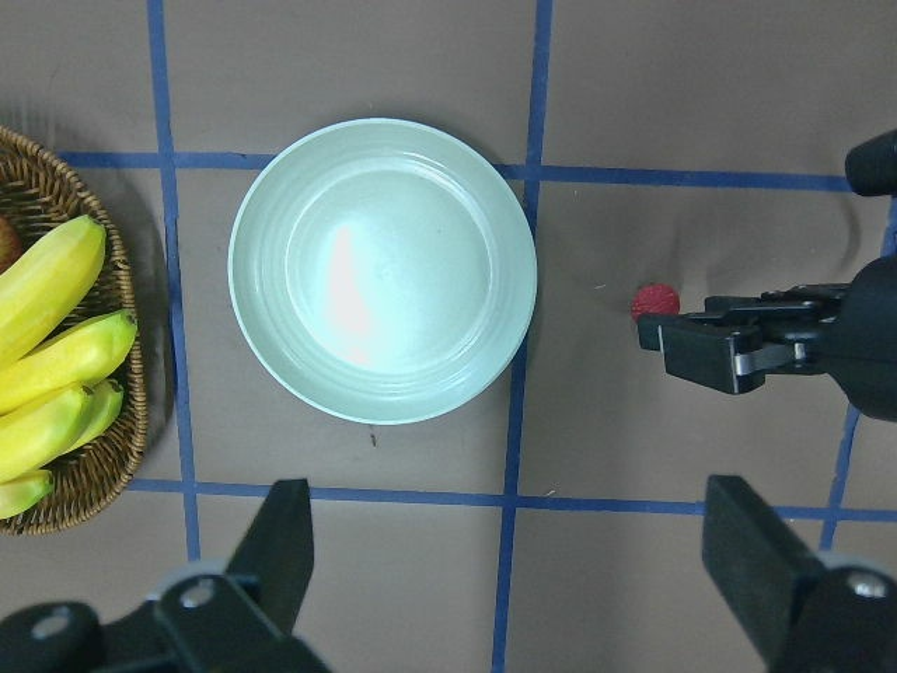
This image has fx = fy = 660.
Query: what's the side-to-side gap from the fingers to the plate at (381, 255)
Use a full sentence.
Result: The left-right offset of the plate with respect to the end effector is 7.0 centimetres to the left.
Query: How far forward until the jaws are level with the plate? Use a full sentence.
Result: Counting only the direction the gripper points, the plate is ahead of the jaw tips by 29.0 centimetres.
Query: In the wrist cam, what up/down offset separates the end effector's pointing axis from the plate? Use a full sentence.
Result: In the eye-in-hand camera, the up/down gap between the gripper's aim and the plate is 3.2 centimetres up.
